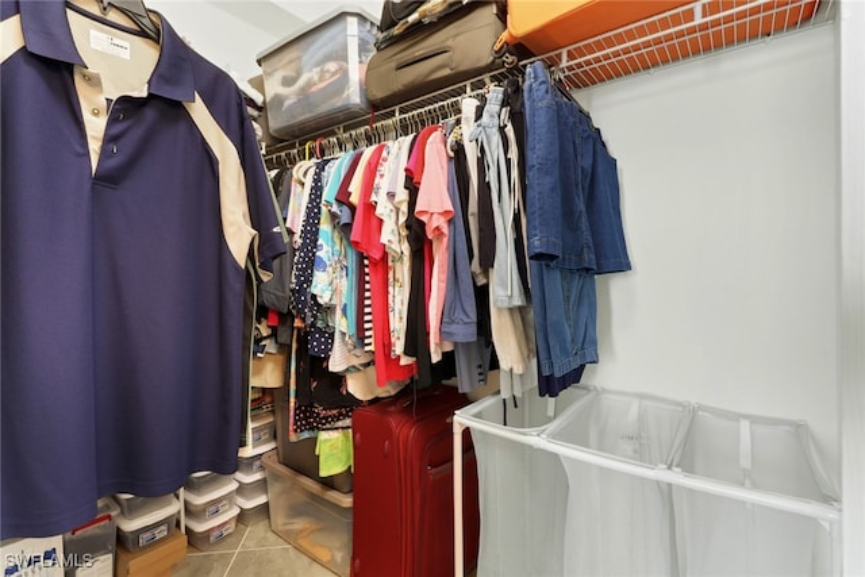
Operator: Compute the depth of the white storage box seen at (319, 74) in camera coordinates. (Unit: mm)
Robot: 1449
Operator: Find the depth of the surface at (145, 308). (Unit: mm)
Robot: 910
Operator: how far away is the plastic container on floor seen at (147, 526) from the camera in this shot
(Unit: mm)
Robot: 1367
Operator: Estimate how far from the lens the surface at (535, 93) is. (Unit: mm)
Robot: 994
